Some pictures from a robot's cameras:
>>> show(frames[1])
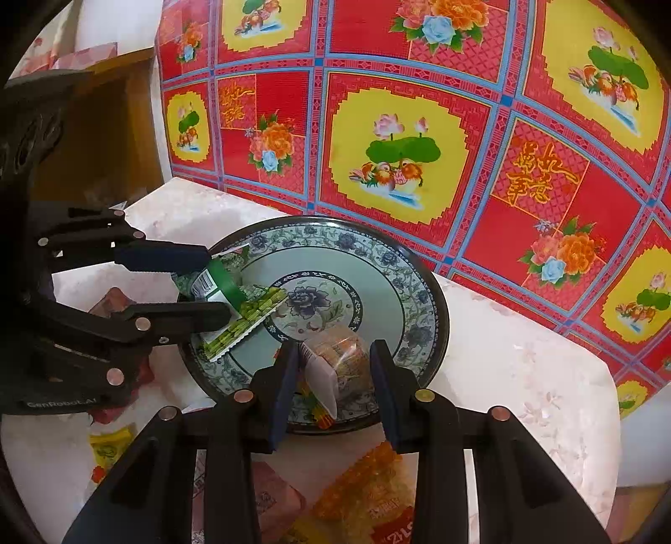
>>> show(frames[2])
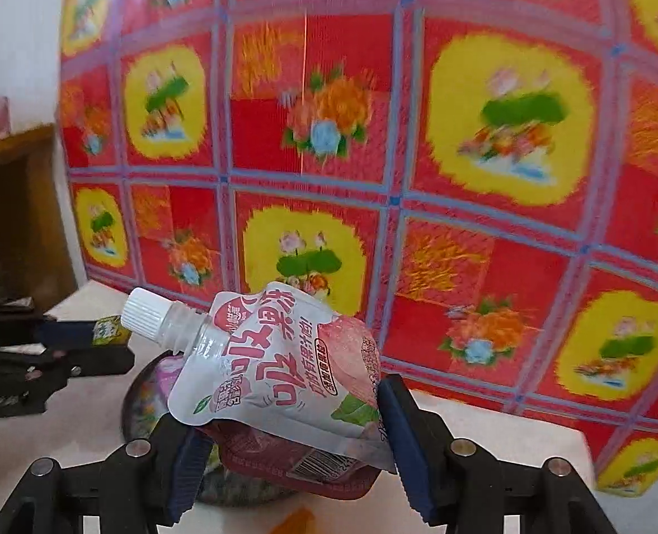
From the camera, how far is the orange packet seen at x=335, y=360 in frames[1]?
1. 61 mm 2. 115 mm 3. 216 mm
2
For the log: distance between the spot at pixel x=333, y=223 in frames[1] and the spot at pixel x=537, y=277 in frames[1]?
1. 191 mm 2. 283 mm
1
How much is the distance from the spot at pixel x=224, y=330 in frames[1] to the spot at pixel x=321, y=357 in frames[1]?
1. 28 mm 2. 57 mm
2
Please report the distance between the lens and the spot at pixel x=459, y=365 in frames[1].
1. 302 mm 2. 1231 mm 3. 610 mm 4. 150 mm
4
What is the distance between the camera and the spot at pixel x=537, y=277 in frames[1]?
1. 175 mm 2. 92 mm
1
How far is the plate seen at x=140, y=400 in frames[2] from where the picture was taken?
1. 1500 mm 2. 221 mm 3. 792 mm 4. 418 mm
2
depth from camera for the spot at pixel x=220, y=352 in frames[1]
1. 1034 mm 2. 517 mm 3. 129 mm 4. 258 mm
3
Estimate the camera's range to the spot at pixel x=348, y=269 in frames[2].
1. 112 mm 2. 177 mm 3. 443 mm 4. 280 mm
4
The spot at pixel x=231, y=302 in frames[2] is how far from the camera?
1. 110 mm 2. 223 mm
1
